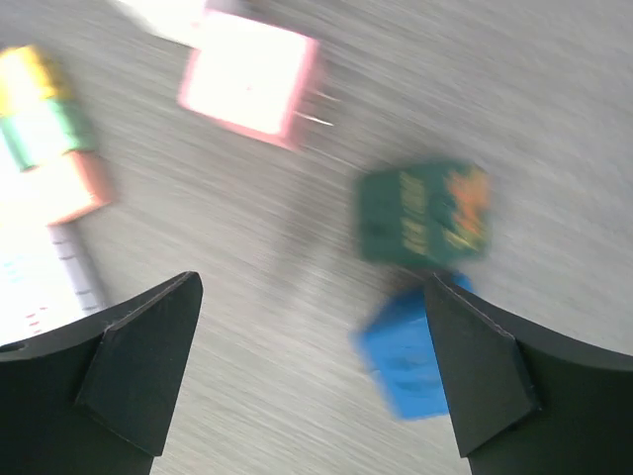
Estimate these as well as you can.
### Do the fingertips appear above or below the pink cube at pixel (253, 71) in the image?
below

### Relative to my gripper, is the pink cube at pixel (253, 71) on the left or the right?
left

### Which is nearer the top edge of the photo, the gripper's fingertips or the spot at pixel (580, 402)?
the gripper's fingertips

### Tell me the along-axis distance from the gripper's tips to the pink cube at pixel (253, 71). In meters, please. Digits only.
0.132

